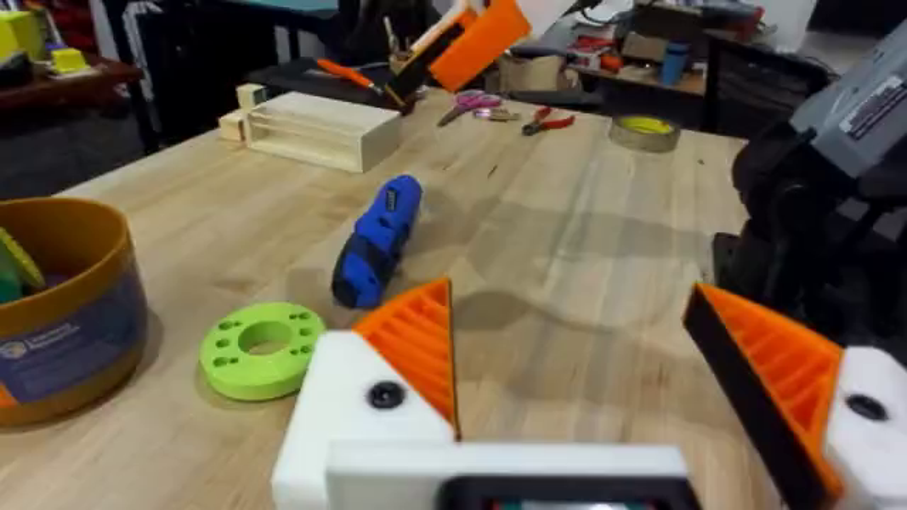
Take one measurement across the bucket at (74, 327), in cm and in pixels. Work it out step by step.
Actual size ≈ 14.9 cm
Edge pixels: (73, 199), (73, 410)
Size in the image = 410 - 199 = 211 px
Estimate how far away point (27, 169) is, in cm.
247.1
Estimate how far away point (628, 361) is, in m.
0.40
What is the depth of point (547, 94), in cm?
121.6
